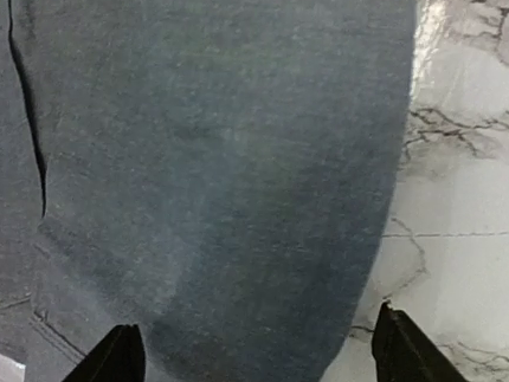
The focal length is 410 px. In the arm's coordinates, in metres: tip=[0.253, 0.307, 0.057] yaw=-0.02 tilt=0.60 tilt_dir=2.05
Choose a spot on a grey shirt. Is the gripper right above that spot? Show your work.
Grey shirt: pixel (184, 96)
Where the gripper would land: (281, 303)
Error right in the image: about -0.032 m
Error up in the image: about 0.070 m
Image right, in the arm's axes = (cos(yaw), sin(yaw)) = (cos(-0.02), sin(-0.02)) = (1.000, -0.020)
Image up, in the arm's axes = (-sin(yaw), cos(yaw)) = (0.020, 1.000)
Move = error right * image right + error up * image up = -0.032 * (1.000, -0.020) + 0.070 * (0.020, 1.000) = (-0.031, 0.071) m
Target = tip + move = (0.253, 0.307) + (-0.031, 0.071) = (0.222, 0.378) m
Distance to move = sqrt((-0.031)^2 + 0.071^2) = 0.077 m
Lined up (within 0.02 m)? 0.077 >= 0.02, so no
